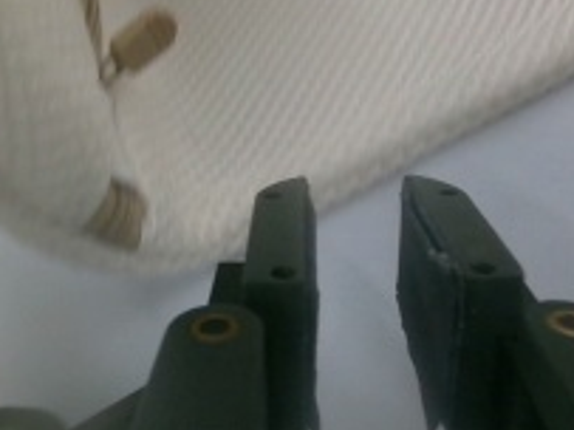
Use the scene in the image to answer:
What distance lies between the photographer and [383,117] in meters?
0.161

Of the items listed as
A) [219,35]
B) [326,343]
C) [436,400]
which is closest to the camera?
[436,400]

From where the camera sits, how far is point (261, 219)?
91 millimetres

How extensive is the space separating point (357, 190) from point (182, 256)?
4.7 cm

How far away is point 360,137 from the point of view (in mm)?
158

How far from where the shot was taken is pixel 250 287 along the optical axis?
0.076 meters

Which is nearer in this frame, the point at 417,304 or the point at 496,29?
the point at 417,304

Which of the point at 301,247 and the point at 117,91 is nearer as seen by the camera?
the point at 301,247

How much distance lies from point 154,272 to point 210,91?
55 mm

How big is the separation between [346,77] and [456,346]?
0.113 meters

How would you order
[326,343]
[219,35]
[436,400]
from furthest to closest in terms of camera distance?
[219,35] > [326,343] > [436,400]

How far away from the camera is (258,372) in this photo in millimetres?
62

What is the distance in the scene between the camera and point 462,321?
7.1cm

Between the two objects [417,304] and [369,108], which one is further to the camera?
[369,108]

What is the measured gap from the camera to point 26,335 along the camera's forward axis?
0.550 feet

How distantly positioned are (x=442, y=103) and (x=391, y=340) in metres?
0.065

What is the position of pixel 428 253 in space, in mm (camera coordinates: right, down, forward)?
(19, 5, 81)

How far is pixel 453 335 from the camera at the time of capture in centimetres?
7.2

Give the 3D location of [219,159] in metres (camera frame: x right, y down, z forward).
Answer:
(-0.018, -0.015, 0.167)

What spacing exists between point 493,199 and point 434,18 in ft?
0.201

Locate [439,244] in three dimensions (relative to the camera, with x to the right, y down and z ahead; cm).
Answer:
(2.0, 0.4, 7.9)

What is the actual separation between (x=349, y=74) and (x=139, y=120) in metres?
0.062

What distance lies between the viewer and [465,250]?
0.076 m
